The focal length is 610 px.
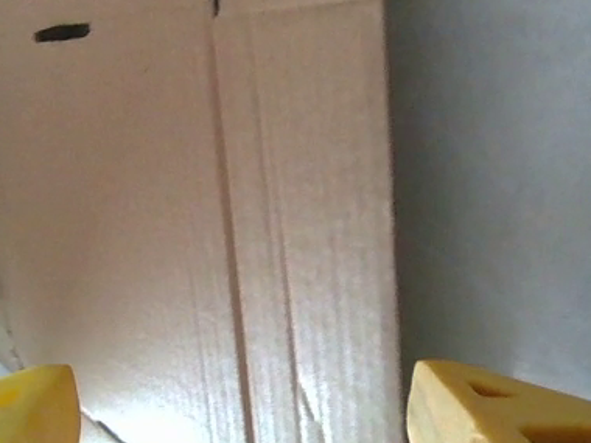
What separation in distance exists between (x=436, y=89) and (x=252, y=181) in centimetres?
4.5

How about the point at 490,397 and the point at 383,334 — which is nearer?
the point at 490,397

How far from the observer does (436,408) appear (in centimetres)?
8.6

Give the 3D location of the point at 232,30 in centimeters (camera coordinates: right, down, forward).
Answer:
(-1.4, -4.2, 13.1)

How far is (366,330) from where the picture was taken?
0.13 metres

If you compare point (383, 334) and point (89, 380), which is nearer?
point (383, 334)

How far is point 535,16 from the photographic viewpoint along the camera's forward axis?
0.10 metres

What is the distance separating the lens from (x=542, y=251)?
11.2cm

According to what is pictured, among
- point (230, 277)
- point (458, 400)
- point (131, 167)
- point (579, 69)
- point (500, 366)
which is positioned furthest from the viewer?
point (131, 167)

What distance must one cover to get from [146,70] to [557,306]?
111mm

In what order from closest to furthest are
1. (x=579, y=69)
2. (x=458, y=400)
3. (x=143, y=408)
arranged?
(x=458, y=400), (x=579, y=69), (x=143, y=408)

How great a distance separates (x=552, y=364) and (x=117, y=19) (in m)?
0.13

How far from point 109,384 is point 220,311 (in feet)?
0.29

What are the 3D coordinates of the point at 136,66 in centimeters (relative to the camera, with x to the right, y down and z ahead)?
(-4.4, -4.2, 16.1)

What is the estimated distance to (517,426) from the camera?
74 mm

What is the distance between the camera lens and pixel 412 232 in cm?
13.0

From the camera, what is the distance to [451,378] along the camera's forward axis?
86mm

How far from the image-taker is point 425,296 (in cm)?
13.2

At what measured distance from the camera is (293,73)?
4.82 inches

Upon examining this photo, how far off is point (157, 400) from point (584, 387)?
13.2 cm

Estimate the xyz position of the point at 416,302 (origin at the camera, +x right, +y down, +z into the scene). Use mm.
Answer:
(25, 17, 134)

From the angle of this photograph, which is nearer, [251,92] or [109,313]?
[251,92]

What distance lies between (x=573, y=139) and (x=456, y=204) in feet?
0.08
